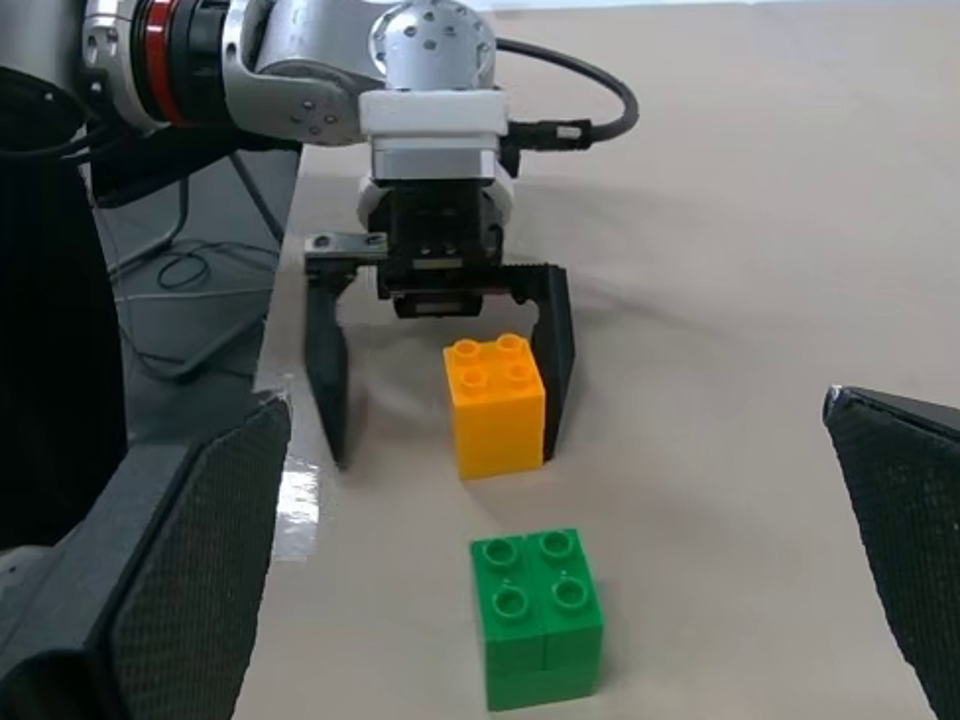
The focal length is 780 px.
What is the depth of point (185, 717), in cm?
6.7
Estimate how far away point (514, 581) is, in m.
0.194
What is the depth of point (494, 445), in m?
0.257
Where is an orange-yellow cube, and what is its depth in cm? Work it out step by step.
Position in the image: (492, 378)
Opposite edges: (490, 342), (506, 473)
Apparent size = sqrt((506 - 490)^2 + (473 - 342)^2) = 132 px
Actual size: about 4.5 cm
Distance from the camera = focal length * actual size / apparent size = 780 * 4.5 / 132 = 26.6 cm
